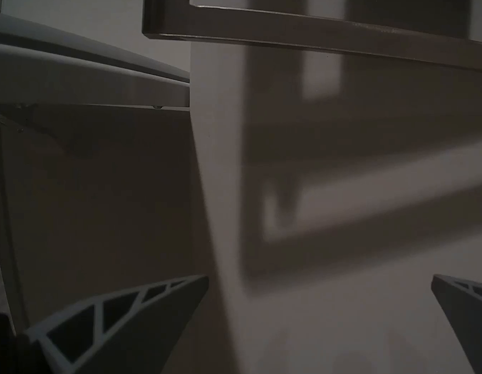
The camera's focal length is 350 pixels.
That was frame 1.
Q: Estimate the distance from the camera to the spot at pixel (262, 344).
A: 29.1 centimeters
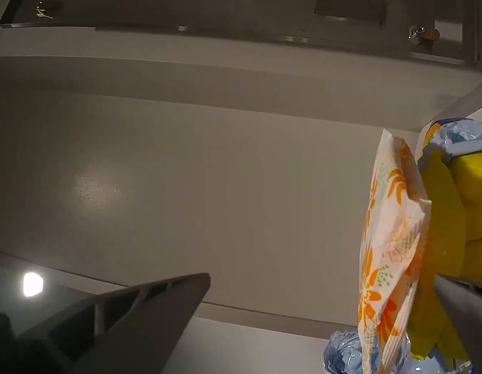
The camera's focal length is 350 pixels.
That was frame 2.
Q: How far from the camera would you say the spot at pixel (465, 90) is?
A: 42.2 centimeters
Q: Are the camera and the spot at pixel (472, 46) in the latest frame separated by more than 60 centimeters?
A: no
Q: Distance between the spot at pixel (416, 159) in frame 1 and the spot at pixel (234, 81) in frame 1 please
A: 14.8 centimeters
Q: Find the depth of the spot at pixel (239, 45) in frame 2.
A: 50.8 centimeters
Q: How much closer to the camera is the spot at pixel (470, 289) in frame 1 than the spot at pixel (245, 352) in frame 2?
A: 219.8 centimeters
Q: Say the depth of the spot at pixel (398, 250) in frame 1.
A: 25.5 centimeters
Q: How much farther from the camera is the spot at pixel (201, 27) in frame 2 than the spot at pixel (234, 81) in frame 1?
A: 17.9 centimeters
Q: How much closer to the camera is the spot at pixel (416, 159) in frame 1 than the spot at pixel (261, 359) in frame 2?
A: 200.9 centimeters
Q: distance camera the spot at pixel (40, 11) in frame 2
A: 49.3 centimeters
